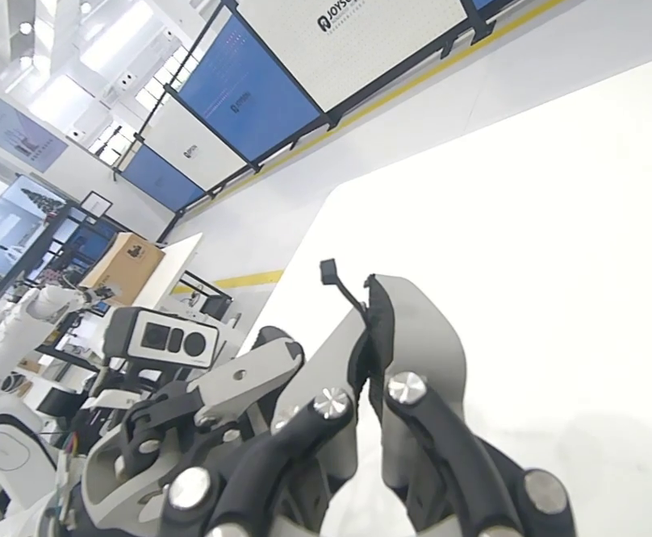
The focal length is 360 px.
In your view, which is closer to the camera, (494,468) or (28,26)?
(494,468)

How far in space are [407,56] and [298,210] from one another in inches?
51.93

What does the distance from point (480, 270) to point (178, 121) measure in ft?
14.25

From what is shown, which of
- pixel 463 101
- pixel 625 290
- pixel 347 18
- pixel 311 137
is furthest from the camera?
pixel 311 137

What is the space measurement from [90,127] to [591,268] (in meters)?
5.88

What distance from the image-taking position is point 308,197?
278.2 centimetres

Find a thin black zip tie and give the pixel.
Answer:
(343, 290)

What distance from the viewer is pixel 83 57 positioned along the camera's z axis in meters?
5.12

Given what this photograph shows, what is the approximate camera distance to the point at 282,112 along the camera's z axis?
344.0 centimetres

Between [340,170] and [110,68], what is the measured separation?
3982 mm

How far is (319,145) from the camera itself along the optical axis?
3251mm

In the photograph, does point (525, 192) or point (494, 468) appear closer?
point (494, 468)

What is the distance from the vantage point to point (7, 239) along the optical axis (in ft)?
14.40

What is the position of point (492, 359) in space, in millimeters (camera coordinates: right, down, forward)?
(138, 75, 269)

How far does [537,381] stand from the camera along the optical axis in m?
0.23

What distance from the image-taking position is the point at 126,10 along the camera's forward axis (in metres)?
4.92

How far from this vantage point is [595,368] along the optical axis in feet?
0.68

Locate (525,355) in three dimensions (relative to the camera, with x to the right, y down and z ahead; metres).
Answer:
(0.155, 0.068, 0.249)
